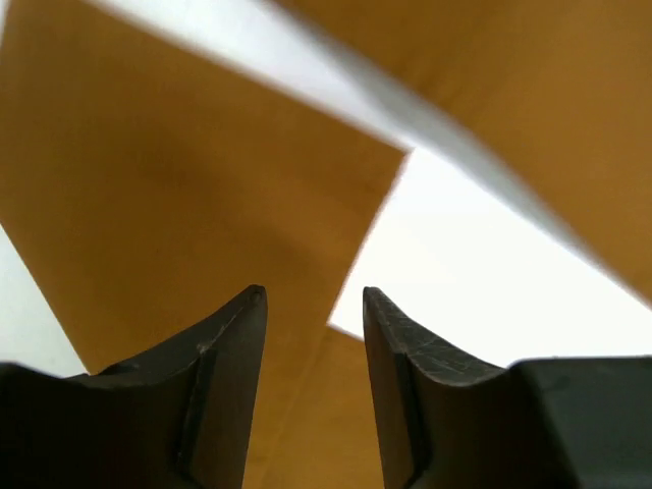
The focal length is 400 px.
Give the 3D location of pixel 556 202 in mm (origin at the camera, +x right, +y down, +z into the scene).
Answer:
(106, -22, 184)

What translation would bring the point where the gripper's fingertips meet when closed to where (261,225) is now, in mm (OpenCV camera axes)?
(-26, -28, 39)

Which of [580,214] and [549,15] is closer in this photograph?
[549,15]

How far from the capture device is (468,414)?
4.8 centimetres

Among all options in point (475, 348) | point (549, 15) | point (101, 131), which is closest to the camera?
point (549, 15)

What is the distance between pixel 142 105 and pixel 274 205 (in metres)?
0.071

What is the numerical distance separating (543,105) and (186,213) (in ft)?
0.538

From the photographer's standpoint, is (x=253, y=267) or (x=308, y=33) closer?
(x=308, y=33)

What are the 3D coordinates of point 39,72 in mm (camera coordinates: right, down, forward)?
(-124, -76, 168)

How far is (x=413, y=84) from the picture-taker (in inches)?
6.62

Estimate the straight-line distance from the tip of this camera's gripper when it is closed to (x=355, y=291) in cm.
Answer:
5.5

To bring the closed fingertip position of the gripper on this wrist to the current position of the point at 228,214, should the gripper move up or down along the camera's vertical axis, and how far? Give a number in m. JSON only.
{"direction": "up", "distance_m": 0.033}

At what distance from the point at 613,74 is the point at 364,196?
0.112 metres

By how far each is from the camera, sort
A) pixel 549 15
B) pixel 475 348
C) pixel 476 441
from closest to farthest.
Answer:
pixel 476 441 < pixel 549 15 < pixel 475 348

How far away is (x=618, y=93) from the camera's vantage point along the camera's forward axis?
0.533ft

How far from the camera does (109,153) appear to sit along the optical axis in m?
0.178

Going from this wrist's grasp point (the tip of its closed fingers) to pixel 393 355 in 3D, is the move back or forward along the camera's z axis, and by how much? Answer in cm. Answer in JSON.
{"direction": "back", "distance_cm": 6.4}

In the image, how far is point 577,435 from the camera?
3.0 cm

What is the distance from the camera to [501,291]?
20.1 cm

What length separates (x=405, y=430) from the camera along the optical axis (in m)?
0.073

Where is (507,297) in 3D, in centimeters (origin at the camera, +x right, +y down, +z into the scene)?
(9.1, 2.4, 20.2)

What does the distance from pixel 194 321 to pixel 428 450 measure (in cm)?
16.5

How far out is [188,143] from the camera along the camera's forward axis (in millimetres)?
176

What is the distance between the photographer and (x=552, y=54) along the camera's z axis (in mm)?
157

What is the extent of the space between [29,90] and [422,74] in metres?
0.169

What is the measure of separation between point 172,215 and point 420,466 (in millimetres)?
157
